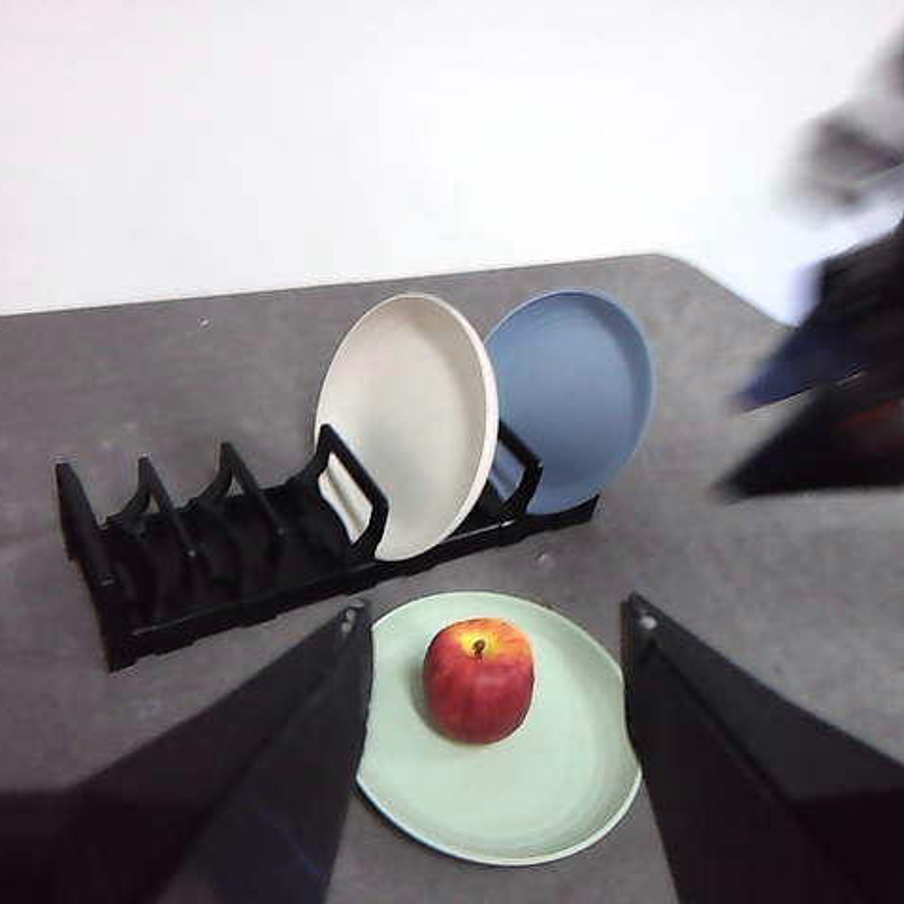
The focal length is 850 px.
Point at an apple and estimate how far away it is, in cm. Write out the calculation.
Position in the image: (477, 673)
Edges: (478, 618), (478, 742)
Apparent size = 742 − 618 = 124 px
Real size ≈ 7.6 cm
Distance = focal length × real size ÷ apparent size = 850 × 7.6 ÷ 124 = 52.1 cm
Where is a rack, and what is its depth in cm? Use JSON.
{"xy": [176, 575], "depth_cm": 59.6}
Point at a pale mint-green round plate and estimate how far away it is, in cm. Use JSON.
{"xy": [528, 799], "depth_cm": 52.4}
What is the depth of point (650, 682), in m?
0.11
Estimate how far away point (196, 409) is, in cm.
76.5
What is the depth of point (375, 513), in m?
0.61
